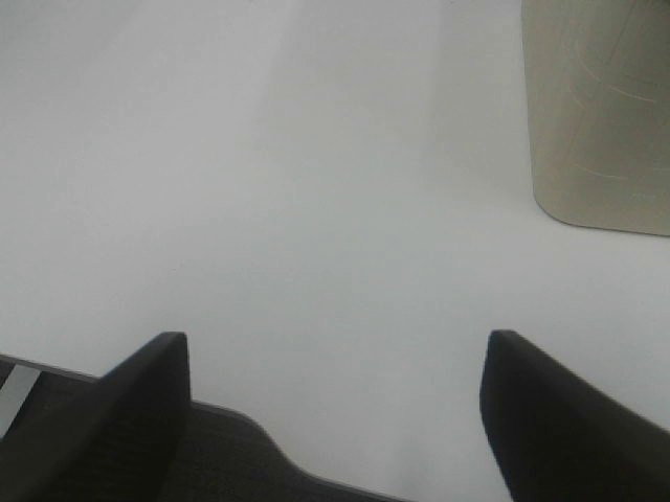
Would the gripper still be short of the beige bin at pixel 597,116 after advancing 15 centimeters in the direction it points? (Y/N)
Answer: Y
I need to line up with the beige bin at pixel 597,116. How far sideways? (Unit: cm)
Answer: Right: 17 centimeters
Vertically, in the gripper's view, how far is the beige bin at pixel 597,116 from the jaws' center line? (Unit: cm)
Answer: Up: 2 centimeters
